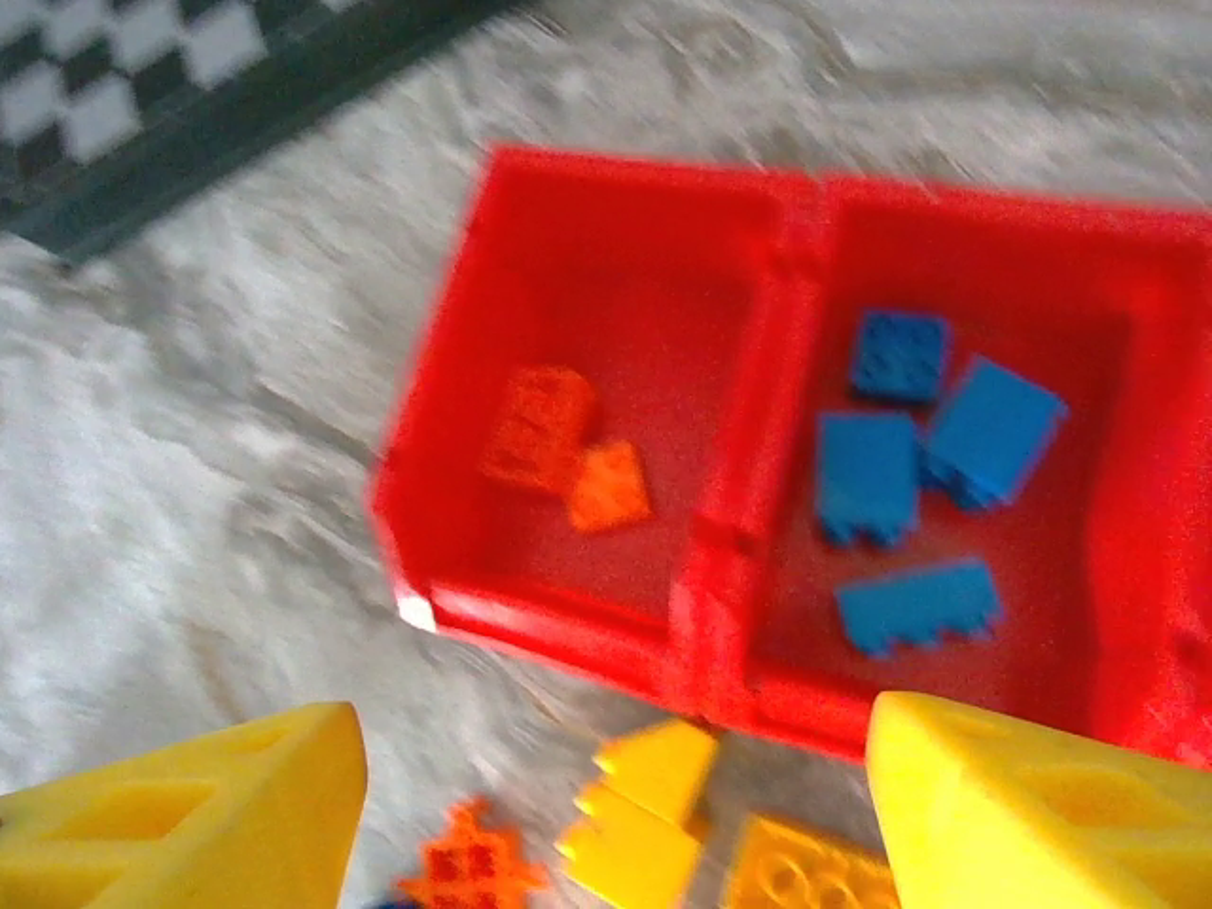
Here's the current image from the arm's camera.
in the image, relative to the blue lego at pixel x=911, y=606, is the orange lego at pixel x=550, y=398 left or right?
left
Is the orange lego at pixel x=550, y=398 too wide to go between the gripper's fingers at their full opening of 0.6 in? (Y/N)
Y
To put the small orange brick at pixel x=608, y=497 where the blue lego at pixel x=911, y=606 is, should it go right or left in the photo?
right
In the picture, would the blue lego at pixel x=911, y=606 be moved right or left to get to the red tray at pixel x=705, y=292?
left
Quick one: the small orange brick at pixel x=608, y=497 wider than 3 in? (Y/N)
N
